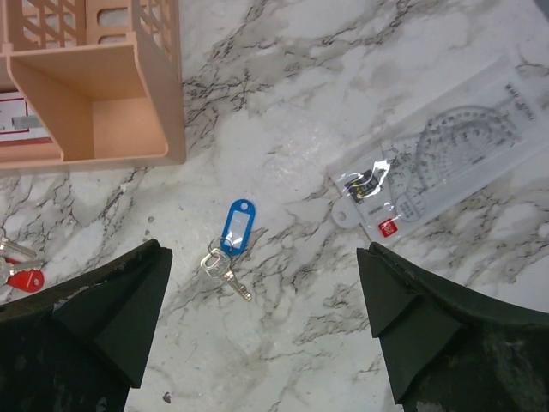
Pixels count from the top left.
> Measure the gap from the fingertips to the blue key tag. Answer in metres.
About 0.141 m straight-line.
